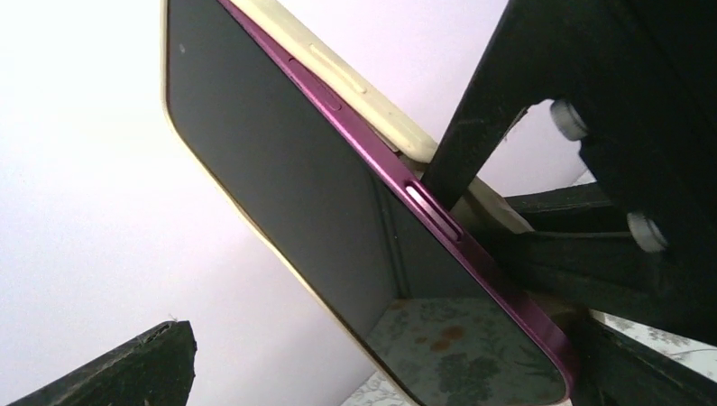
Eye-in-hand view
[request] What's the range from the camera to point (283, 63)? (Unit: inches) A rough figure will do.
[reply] 4 inches.
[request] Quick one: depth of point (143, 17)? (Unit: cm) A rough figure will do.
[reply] 33 centimetres.
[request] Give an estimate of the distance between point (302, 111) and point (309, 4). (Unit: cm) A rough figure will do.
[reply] 33 centimetres.
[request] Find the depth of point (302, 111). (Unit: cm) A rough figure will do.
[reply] 9 centimetres.
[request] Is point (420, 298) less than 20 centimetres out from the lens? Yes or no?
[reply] Yes.
